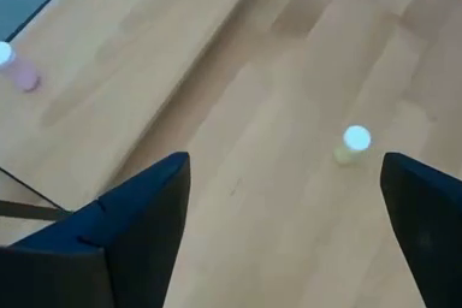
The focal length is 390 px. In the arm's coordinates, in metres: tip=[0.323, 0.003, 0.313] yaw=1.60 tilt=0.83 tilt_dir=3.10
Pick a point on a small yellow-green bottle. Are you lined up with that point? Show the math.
Small yellow-green bottle: pixel (353, 143)
Spot straight below the gripper: (236, 273)
Offset right in the picture ≈ 0.113 m
Offset up in the picture ≈ 0.116 m
Picture right, in the arm's axes = (cos(yaw), sin(yaw)) = (cos(1.60), sin(1.60)) = (-0.029, 1.000)
Picture up, in the arm's axes = (-sin(yaw), cos(yaw)) = (-1.000, -0.029)
Move = offset right · picture right + offset up · picture up = 0.113 · (-0.029, 1.000) + 0.116 · (-1.000, -0.029) = (-0.119, 0.110) m
Goal = tip + move = (0.323, 0.003) + (-0.119, 0.110) = (0.204, 0.113) m
Length of the move = √((-0.119)² + 0.110²) = 0.162 m
Lined up (within 0.02 m)? 0.162 ≥ 0.02, so no
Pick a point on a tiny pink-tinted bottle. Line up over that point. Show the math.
Tiny pink-tinted bottle: pixel (9, 65)
Spot straight below the gripper: (236, 273)
Offset right in the picture ≈ -0.229 m
Offset up in the picture ≈ 0.179 m
Picture right, in the arm's axes = (cos(yaw), sin(yaw)) = (cos(1.60), sin(1.60)) = (-0.029, 1.000)
Picture up, in the arm's axes = (-sin(yaw), cos(yaw)) = (-1.000, -0.029)
Move = offset right · picture right + offset up · picture up = -0.229 · (-0.029, 1.000) + 0.179 · (-1.000, -0.029) = (-0.172, -0.234) m
Goal = tip + move = (0.323, 0.003) + (-0.172, -0.234) = (0.151, -0.231) m
Length of the move = √((-0.172)² + (-0.234)²) = 0.290 m
Lined up before the move (within 0.02 m)? 0.290 ≥ 0.02, so no
